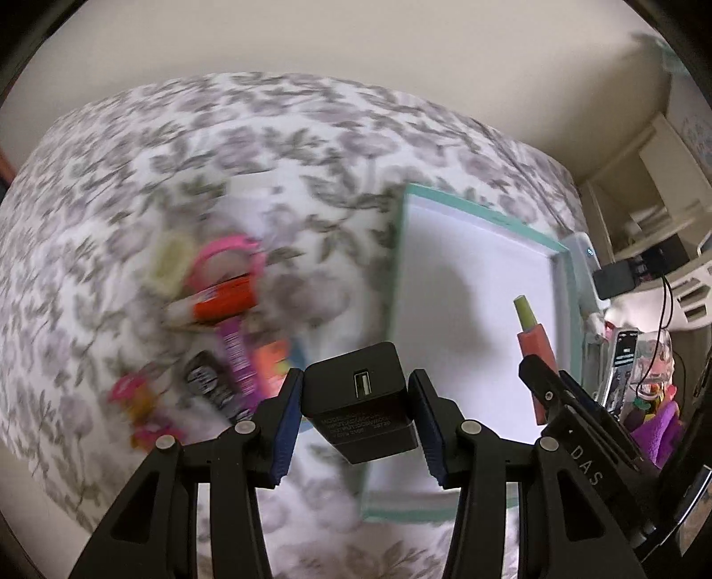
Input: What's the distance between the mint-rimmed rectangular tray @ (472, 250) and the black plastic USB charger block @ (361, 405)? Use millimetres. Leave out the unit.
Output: 225
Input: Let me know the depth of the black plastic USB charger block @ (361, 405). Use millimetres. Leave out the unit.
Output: 100
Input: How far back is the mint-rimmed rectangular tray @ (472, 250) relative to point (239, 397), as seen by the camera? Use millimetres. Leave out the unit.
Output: 91
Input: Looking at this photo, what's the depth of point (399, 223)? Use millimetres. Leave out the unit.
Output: 235
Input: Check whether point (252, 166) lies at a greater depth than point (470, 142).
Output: no
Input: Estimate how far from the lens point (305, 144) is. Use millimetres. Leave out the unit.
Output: 268
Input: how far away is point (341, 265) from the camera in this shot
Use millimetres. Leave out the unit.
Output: 237
